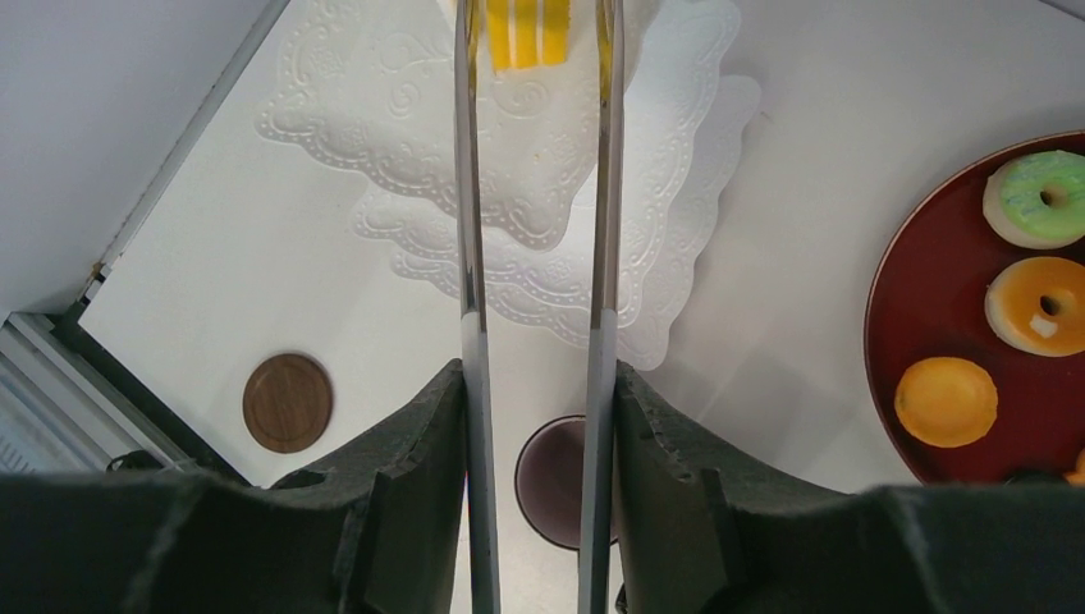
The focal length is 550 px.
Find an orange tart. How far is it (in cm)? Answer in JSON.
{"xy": [946, 401], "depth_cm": 37.9}
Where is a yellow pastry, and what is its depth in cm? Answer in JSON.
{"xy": [527, 31], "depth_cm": 20.5}
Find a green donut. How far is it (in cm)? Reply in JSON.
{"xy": [1039, 197], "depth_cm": 37.8}
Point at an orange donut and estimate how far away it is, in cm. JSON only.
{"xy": [1039, 306], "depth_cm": 36.9}
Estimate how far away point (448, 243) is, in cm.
34.5
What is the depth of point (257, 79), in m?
0.541
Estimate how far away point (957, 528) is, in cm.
3.3
